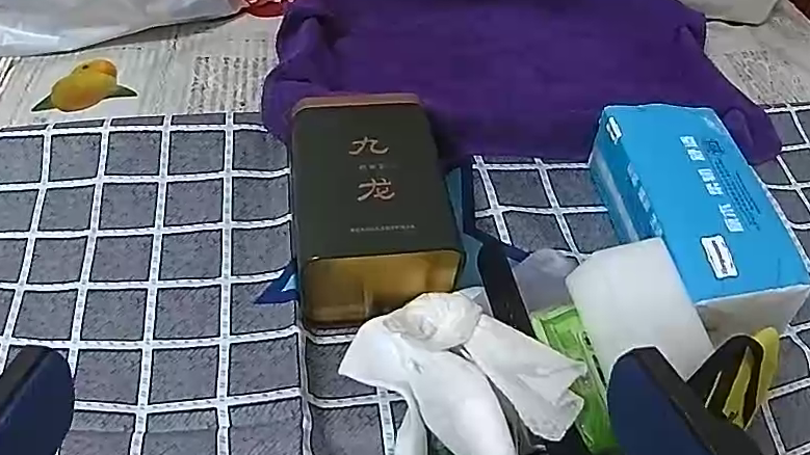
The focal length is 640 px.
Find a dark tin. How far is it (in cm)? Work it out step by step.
Position in the image: (374, 213)
Edges: (291, 217), (452, 207)
Size in the image = sqrt((452 - 291)**2 + (217 - 207)**2) = 161 px
Actual size ~ 8.0 cm
Depth = focal length * actual size / size in the image = 640 * 8.0 / 161 = 31.8 cm
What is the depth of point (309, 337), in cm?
32.7
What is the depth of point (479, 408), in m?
0.24
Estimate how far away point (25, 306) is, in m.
0.34
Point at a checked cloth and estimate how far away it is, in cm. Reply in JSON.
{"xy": [166, 280], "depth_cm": 35.1}
